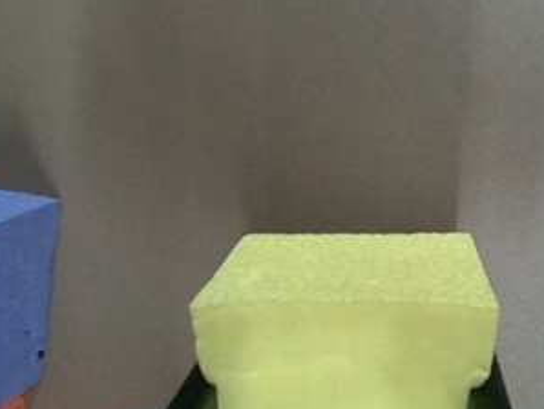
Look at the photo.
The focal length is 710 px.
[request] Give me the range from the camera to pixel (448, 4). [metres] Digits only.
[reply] 0.197
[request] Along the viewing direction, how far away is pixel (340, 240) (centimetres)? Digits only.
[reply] 17.1
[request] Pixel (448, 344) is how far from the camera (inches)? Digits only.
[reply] 5.2
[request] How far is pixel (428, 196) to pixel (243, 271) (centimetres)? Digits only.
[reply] 7.9
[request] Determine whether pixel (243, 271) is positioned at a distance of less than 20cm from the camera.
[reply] Yes
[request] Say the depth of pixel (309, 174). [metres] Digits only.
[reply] 0.218
